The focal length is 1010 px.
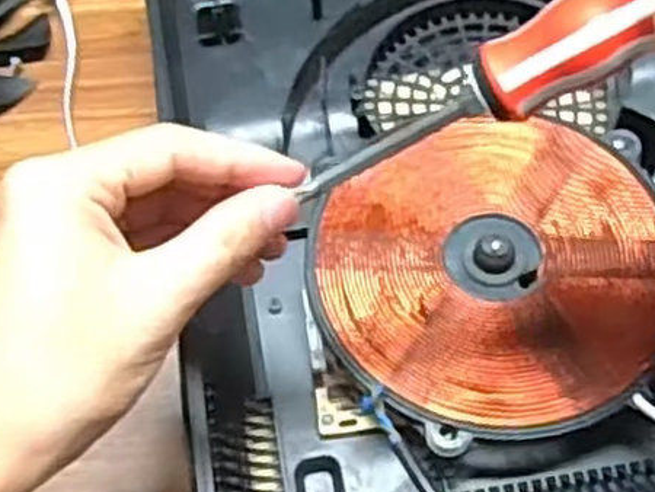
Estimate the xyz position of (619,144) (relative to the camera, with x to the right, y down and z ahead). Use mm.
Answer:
(133, -46, 462)

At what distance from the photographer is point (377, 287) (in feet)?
1.410

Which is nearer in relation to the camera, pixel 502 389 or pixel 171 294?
pixel 171 294

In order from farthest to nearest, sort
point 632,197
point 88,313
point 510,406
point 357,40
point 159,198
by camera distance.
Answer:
point 357,40 → point 632,197 → point 510,406 → point 159,198 → point 88,313

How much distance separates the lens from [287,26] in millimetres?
525

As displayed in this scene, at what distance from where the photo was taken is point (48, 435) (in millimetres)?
288

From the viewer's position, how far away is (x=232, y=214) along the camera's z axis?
1.046ft

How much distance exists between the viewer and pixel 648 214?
439mm

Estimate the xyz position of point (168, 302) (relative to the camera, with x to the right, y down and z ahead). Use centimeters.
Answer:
(-4.8, 1.7, 30.4)

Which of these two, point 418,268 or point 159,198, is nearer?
point 159,198

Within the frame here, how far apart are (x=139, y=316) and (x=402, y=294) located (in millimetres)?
155

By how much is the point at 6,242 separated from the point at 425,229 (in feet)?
0.662

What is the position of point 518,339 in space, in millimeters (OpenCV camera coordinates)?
(79, 39, 418)

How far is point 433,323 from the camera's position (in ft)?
1.381

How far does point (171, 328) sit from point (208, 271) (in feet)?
0.069

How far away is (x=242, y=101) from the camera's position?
1.657ft

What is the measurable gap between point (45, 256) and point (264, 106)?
228mm

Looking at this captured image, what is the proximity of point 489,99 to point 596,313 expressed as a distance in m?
0.159

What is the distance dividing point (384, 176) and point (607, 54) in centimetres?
18.5

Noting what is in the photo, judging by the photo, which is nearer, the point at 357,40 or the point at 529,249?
the point at 529,249

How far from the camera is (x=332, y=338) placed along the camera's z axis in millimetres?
422

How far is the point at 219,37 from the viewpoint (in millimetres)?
530

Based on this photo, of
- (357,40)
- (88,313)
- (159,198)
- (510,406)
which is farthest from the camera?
(357,40)
